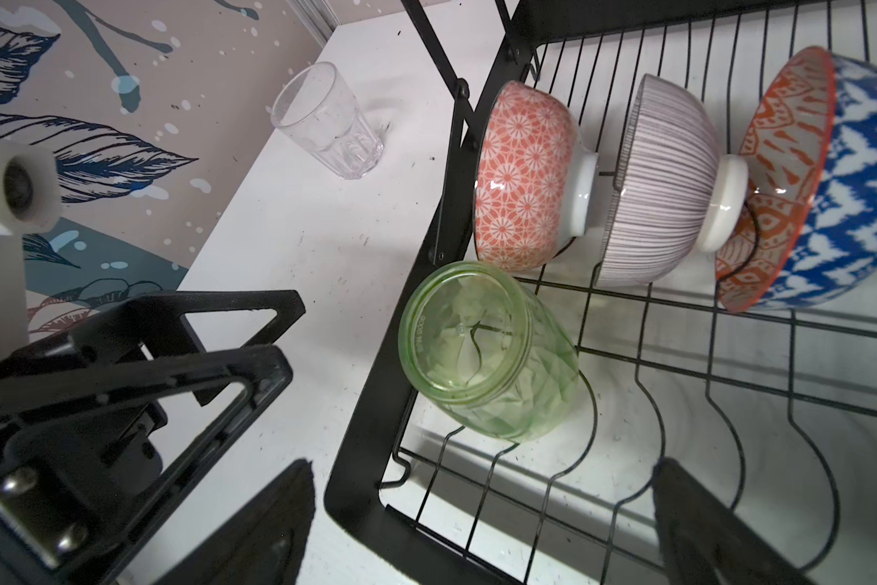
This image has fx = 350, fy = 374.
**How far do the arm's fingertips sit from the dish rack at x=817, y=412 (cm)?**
18.8 centimetres

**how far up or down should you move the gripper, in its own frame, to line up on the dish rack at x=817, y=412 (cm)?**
Down: 4.9 centimetres

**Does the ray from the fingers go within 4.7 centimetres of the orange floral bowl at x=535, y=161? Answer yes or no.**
No

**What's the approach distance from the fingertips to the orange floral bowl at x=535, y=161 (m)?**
0.125 metres

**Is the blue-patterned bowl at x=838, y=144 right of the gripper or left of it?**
Right

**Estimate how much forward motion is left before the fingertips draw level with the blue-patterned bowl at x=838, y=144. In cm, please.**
6.6 centimetres

